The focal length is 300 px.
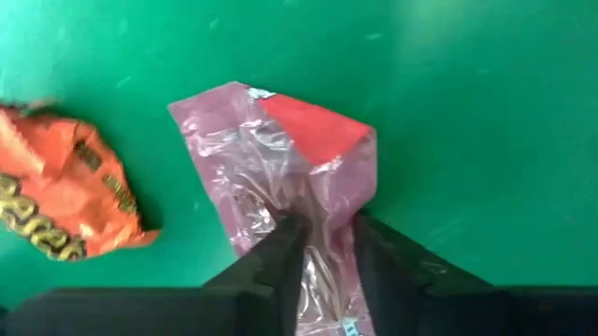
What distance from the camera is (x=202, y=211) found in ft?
0.400

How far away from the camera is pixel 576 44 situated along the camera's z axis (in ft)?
0.276

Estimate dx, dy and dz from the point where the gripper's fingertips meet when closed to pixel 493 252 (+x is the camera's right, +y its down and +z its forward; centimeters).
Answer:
(6.3, 1.2, 0.4)

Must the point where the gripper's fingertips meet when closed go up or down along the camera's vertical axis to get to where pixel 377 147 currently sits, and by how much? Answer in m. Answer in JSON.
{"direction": "up", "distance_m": 0.027}

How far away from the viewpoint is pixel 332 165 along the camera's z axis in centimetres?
9.0

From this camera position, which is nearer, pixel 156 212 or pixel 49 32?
pixel 49 32

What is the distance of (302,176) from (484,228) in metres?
0.071

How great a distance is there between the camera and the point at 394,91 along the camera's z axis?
94mm

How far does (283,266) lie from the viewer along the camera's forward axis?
66 mm

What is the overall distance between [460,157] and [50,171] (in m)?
0.134

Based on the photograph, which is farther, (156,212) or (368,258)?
(156,212)

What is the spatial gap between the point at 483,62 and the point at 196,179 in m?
0.104

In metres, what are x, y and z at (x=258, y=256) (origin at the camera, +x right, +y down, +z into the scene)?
(-0.010, 0.020, 0.071)

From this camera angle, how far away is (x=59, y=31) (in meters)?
0.100

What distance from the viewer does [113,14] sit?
9.5cm

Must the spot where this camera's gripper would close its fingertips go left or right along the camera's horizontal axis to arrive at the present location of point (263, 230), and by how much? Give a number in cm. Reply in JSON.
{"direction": "left", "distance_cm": 2.3}

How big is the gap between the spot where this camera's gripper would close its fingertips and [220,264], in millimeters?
56

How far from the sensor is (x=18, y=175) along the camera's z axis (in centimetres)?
9.5

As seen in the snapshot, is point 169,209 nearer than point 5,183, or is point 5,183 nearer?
point 5,183

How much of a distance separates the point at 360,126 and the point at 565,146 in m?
0.066

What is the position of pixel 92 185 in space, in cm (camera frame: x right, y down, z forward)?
(-7.6, 0.5, 10.8)

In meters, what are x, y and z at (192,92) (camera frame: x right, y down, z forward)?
(-0.037, -0.026, 0.102)

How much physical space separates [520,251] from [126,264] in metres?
0.167

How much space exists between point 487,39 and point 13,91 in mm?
162

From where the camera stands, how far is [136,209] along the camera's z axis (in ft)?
0.397
